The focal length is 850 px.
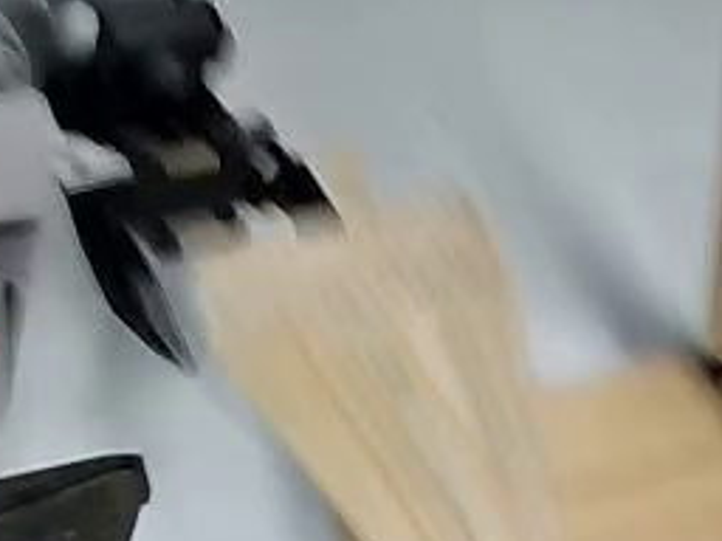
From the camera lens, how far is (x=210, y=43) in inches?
15.33

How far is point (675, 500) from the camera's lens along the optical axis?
0.936 ft

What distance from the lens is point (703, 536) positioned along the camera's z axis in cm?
27.3

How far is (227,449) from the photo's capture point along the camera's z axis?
0.38 meters

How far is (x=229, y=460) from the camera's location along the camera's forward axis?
1.220ft

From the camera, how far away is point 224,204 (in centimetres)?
37.0

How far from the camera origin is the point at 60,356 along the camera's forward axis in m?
0.44

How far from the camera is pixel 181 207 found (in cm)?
36.5

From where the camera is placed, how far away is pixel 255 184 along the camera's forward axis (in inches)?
14.94
